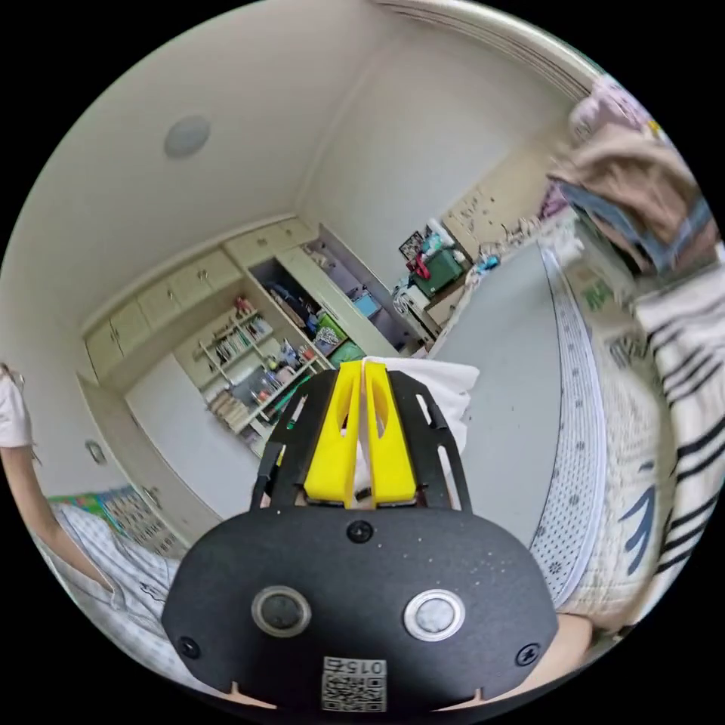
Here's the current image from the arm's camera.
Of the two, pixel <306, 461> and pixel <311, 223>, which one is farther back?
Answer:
pixel <311, 223>
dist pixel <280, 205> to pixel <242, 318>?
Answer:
approximately 1.79 metres
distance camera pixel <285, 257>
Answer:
approximately 2.52 metres
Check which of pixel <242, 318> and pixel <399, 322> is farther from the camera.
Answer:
pixel <399, 322>
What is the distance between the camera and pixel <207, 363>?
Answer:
approximately 2.23 metres
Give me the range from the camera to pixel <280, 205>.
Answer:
approximately 2.49 metres
